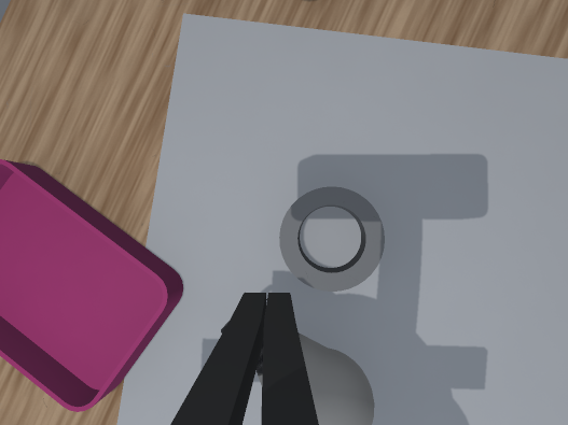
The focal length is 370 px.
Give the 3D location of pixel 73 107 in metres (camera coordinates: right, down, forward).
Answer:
(-0.115, -0.058, 0.208)

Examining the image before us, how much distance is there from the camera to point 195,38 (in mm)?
202

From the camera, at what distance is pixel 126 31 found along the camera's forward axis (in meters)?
0.21

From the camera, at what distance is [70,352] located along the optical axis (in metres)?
0.20

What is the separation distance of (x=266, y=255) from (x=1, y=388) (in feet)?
0.53

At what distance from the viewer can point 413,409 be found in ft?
0.62

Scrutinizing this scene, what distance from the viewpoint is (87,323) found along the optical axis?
201mm

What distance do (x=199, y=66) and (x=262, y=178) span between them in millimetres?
70

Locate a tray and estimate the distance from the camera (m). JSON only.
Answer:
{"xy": [54, 283], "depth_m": 0.203}

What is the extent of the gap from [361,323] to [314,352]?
3.9 cm

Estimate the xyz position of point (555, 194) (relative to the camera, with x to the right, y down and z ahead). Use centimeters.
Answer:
(13.7, -0.9, 18.3)

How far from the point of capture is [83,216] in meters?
0.19

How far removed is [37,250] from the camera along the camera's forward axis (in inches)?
8.06

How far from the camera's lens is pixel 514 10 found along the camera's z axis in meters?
0.19

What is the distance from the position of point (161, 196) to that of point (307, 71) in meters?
0.10
